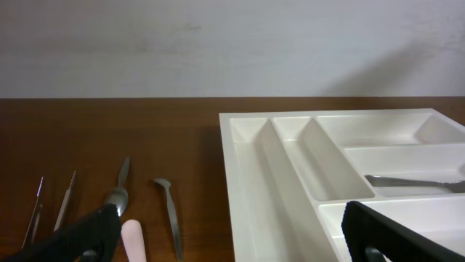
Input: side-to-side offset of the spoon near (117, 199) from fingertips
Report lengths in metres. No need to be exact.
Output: left by 0.15 m
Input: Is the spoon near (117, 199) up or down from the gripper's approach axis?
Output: down
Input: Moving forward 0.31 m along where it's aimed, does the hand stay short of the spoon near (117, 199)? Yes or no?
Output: no
